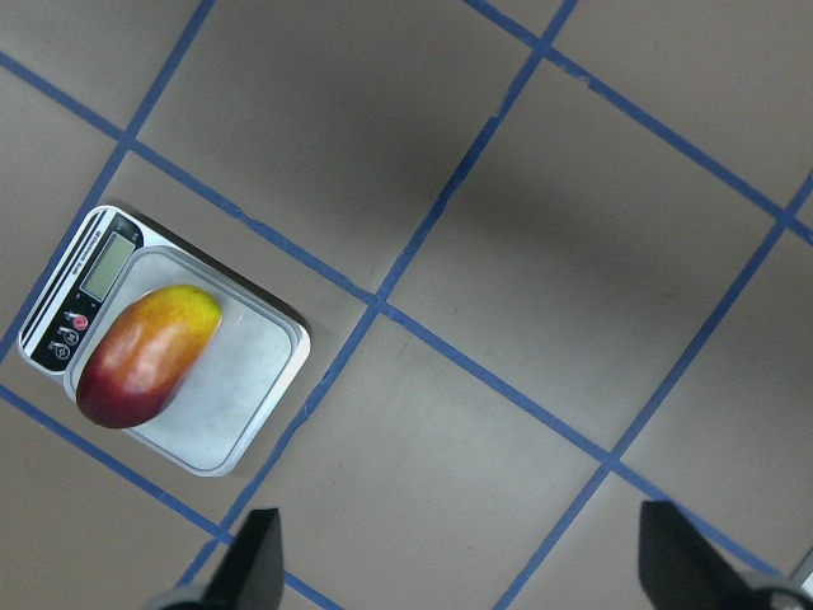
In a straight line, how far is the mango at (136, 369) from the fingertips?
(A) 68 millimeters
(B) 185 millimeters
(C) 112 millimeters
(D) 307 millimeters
(D)
